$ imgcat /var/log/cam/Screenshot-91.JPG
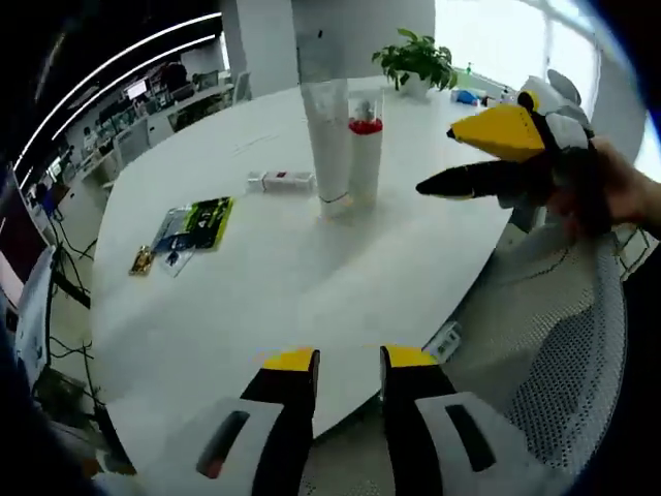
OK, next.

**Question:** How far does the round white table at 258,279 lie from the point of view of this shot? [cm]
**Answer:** 25.3

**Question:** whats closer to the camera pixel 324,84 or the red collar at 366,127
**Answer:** pixel 324,84

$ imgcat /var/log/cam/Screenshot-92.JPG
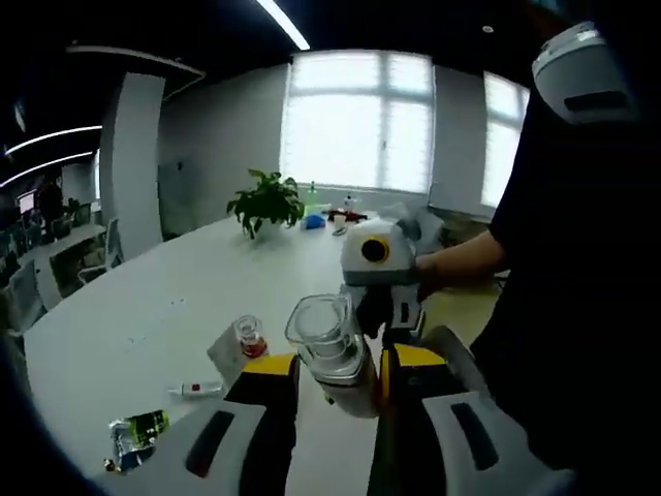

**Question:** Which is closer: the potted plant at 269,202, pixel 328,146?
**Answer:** potted plant at 269,202

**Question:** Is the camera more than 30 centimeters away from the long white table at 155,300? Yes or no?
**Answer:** Yes

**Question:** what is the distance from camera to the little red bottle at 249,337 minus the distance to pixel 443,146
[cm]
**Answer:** -177.0

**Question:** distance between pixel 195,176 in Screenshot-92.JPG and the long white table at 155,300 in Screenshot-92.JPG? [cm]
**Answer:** 284.3

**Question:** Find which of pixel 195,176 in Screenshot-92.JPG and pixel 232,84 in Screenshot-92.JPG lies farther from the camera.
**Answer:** pixel 195,176 in Screenshot-92.JPG

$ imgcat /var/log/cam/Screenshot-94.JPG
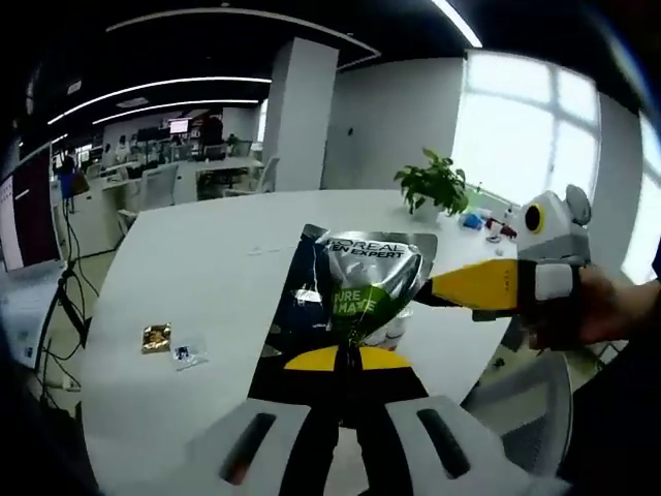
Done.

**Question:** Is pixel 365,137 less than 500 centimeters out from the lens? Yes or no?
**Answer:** Yes

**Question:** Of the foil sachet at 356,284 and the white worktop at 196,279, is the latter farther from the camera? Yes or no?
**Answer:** Yes

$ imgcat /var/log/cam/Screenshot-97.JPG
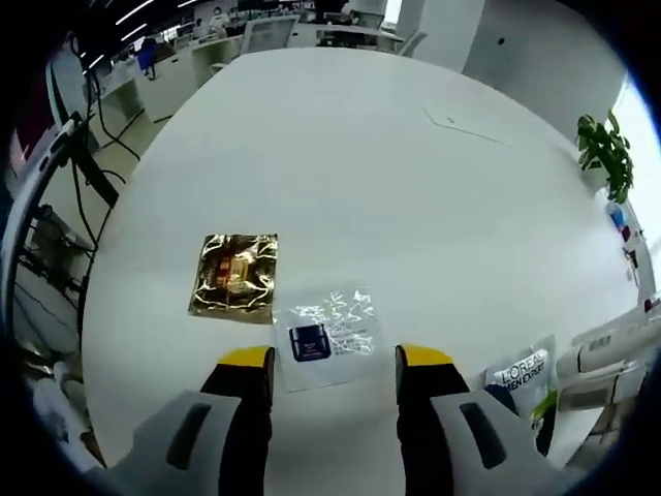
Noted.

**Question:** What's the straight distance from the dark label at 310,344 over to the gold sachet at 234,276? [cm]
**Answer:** 7.0

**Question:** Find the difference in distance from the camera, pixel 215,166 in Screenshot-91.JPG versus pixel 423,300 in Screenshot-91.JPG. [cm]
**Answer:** 20.7

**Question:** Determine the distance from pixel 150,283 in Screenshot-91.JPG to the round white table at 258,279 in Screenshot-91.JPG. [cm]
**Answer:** 19.9

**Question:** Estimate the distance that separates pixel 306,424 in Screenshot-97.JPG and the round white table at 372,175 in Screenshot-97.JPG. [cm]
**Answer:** 20.8

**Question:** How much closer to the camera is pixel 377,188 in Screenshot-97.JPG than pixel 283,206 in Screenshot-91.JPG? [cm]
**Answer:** 14.1

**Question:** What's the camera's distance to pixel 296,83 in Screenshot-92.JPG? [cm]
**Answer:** 211.1

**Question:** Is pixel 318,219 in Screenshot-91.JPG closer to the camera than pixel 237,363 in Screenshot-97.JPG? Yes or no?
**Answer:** No

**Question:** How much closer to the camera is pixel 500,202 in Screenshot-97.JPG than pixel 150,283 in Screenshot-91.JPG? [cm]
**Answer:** 4.8

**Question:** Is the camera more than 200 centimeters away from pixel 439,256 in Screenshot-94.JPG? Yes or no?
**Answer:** No

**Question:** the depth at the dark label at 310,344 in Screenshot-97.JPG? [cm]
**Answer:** 12.6

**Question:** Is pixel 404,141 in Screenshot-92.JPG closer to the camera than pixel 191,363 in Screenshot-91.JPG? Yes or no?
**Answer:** No

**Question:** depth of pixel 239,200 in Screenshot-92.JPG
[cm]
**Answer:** 102.0

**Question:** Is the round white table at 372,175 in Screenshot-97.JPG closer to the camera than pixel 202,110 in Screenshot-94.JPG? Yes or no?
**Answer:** Yes

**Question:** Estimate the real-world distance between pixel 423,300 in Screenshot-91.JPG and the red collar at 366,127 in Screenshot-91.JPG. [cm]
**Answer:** 20.9

